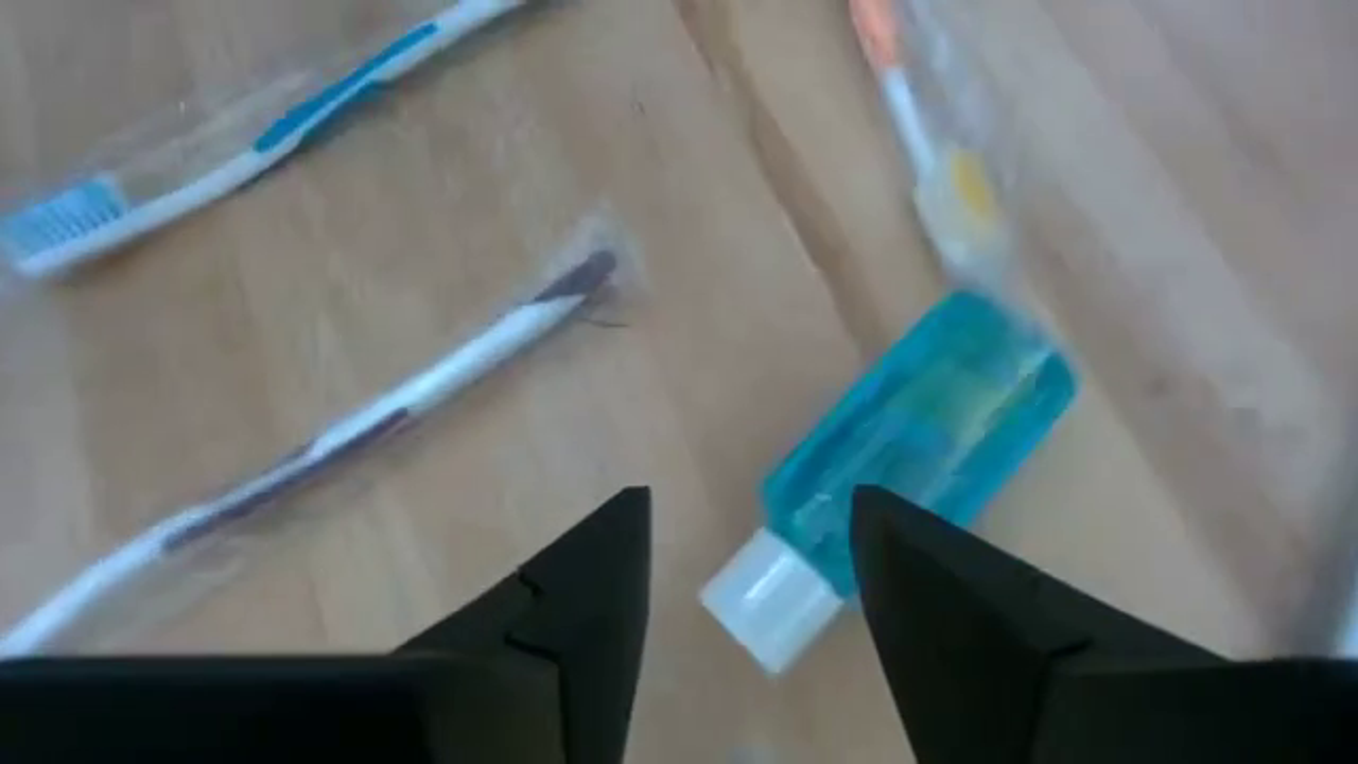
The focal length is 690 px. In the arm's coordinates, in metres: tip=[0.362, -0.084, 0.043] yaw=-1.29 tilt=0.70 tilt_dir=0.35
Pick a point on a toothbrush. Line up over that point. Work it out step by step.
Toothbrush: at (88, 221)
Going straight down, the gripper lands at: (743, 544)
Offset right in the picture ≈ -0.166 m
Offset up in the picture ≈ 0.080 m
Picture right, in the arm's axes = (cos(yaw), sin(yaw)) = (cos(-1.29), sin(-1.29)) = (0.277, -0.961)
Picture up, in the arm's axes = (-sin(yaw), cos(yaw)) = (0.961, 0.277)
Move = offset right × picture right + offset up × picture up = -0.166 × (0.277, -0.961) + 0.080 × (0.961, 0.277) = (0.031, 0.182) m
Target = tip + move = (0.362, -0.084) + (0.031, 0.182) = (0.393, 0.098) m
Length of the move = √(0.031² + 0.182²) = 0.185 m
Lined up to begin with (within 0.02 m)? 0.185 ≥ 0.02, so no
